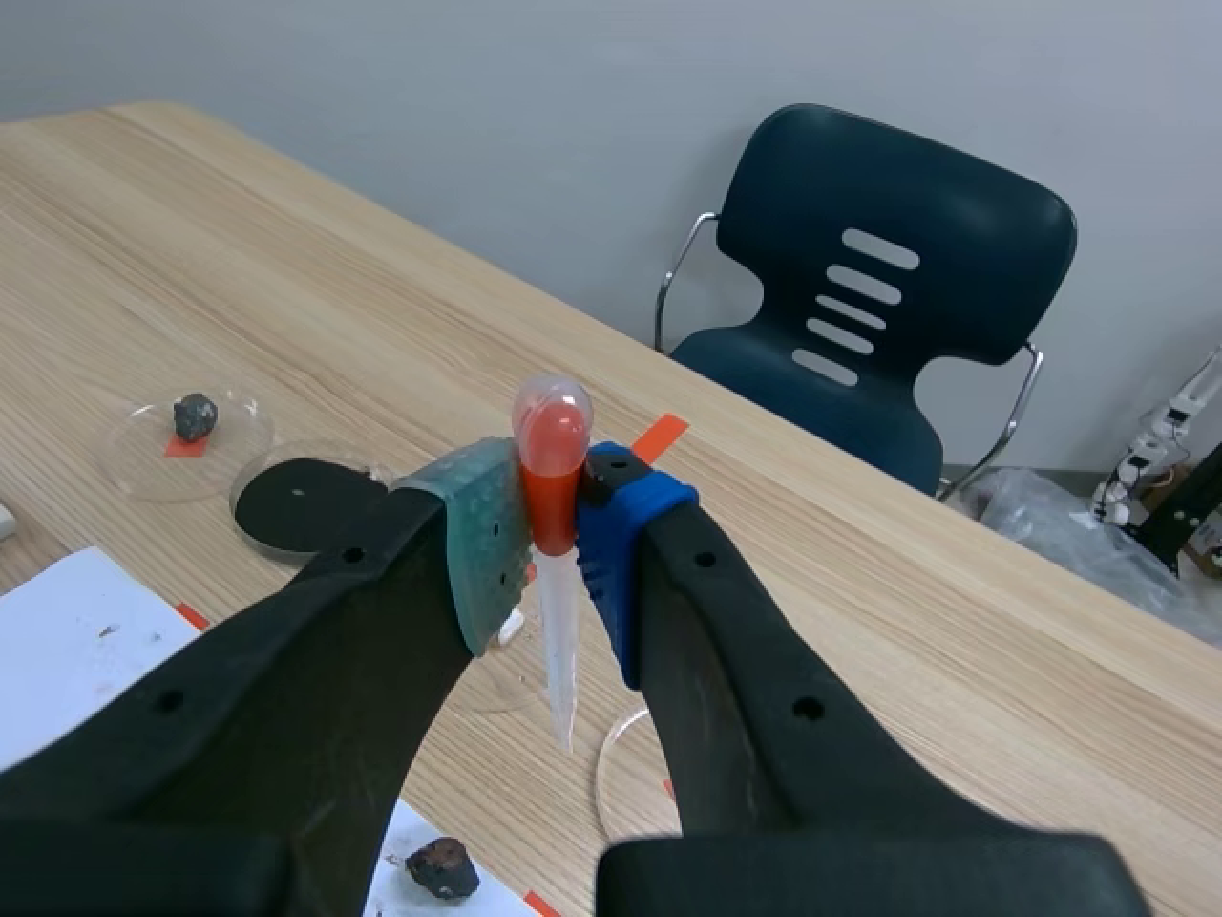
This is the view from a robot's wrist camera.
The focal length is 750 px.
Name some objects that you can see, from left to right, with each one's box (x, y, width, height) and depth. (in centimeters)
- white paper sheet: [0, 548, 537, 369], 34.6 cm
- clear petri dish: [99, 386, 174, 116], 43.0 cm
- orange tape strip: [164, 434, 44, 24], 44.0 cm
- dark rock: [174, 394, 44, 49], 43.8 cm
- clear petri dish: [229, 439, 168, 126], 42.5 cm
- dark rock: [405, 837, 74, 63], 28.8 cm
- clear petri dish: [449, 585, 97, 129], 37.7 cm
- clear petri dish: [596, 703, 86, 139], 34.4 cm
- orange tape strip: [632, 415, 57, 49], 53.9 cm
- dark green chair: [655, 105, 422, 394], 102.1 cm
- clear plastic bag: [964, 468, 258, 178], 156.9 cm

